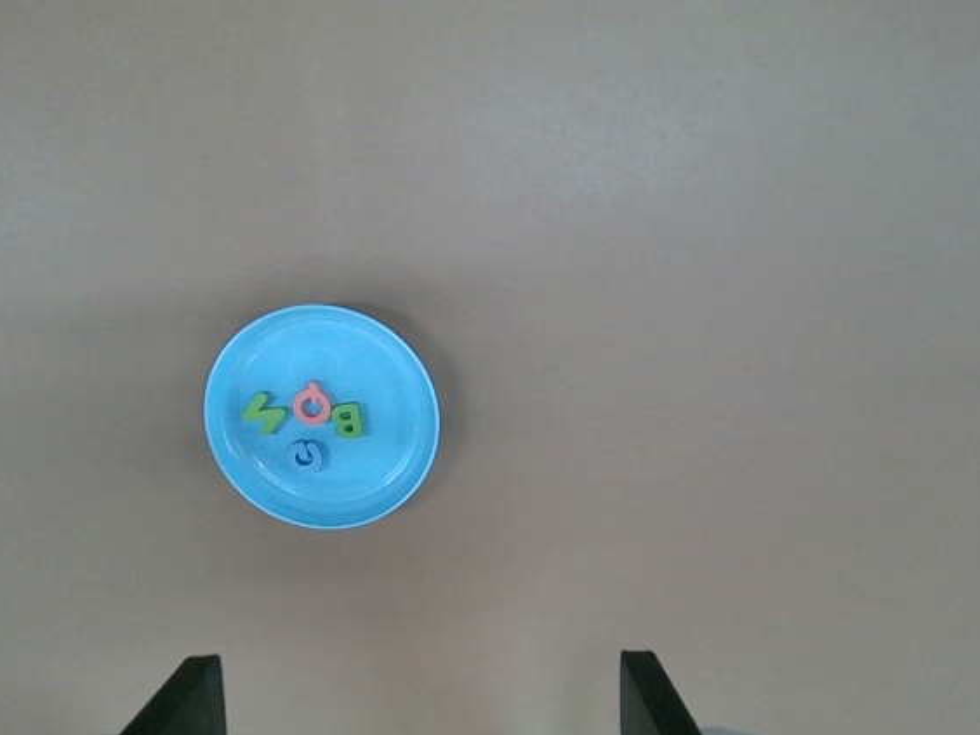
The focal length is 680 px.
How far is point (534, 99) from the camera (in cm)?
51.2
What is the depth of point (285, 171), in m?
0.530
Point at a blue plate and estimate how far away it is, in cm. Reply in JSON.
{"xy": [320, 407], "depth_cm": 57.8}
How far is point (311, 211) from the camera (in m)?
0.539
